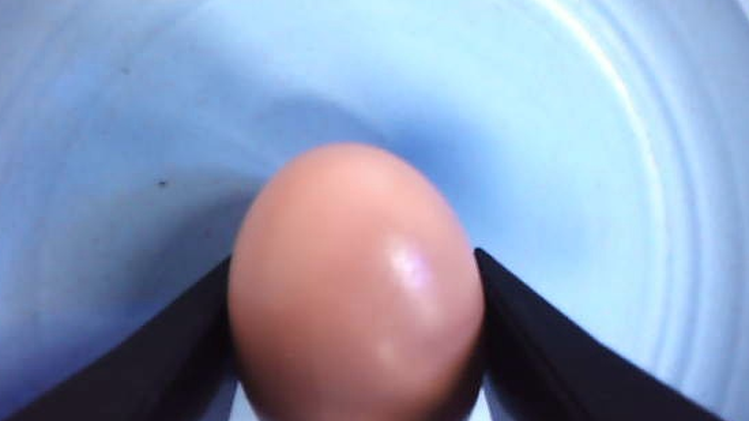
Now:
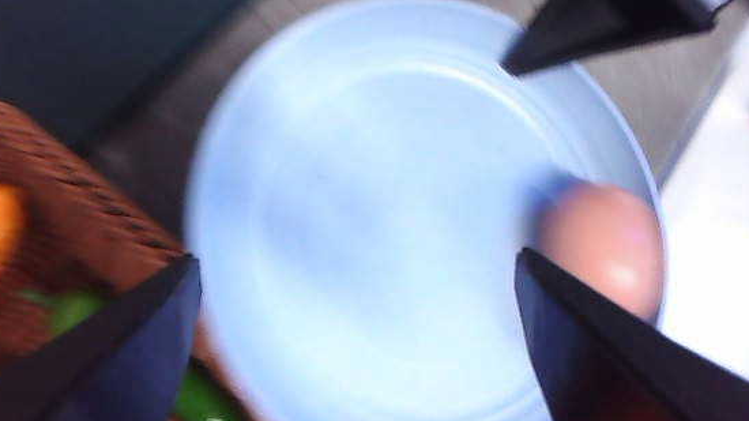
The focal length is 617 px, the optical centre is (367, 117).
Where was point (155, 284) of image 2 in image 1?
on the gripper
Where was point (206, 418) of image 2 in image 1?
out of view
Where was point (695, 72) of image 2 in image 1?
out of view
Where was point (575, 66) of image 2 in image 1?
out of view
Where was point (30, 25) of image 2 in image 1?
out of view
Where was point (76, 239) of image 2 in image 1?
out of view
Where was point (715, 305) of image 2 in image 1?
out of view
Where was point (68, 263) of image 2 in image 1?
out of view
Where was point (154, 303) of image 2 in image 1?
on the gripper
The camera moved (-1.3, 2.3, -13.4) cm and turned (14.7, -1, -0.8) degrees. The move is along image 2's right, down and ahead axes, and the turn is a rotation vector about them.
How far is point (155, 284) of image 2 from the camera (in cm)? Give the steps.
Match in image 1: it moves with the camera, so can't triangulate
Depth ≈ 11.0 cm
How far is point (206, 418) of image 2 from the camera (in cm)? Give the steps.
Match in image 1: out of view, so can't triangulate
Depth ≈ 27.6 cm
